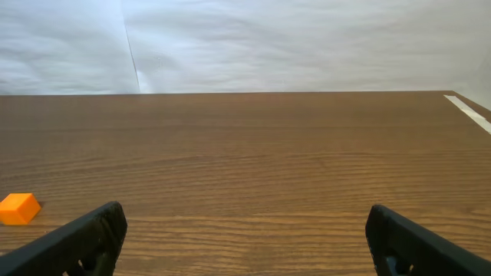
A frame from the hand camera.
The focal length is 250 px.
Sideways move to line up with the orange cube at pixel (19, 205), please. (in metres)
left by 0.266
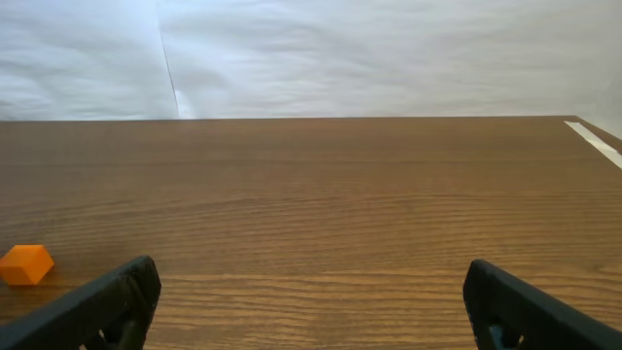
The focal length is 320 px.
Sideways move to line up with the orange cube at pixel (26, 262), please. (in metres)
left by 0.264
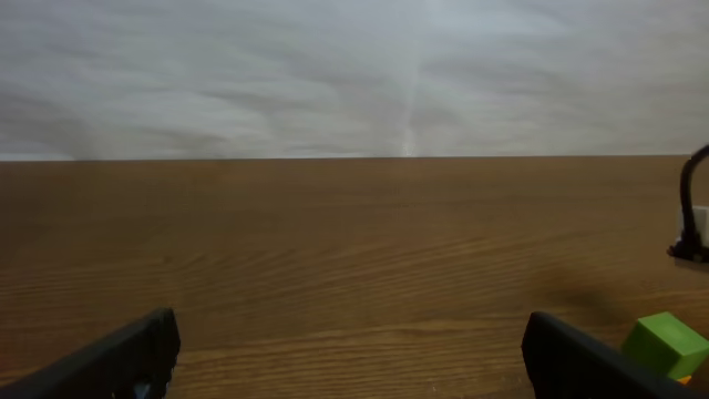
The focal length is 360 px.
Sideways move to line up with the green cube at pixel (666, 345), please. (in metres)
right by 0.185
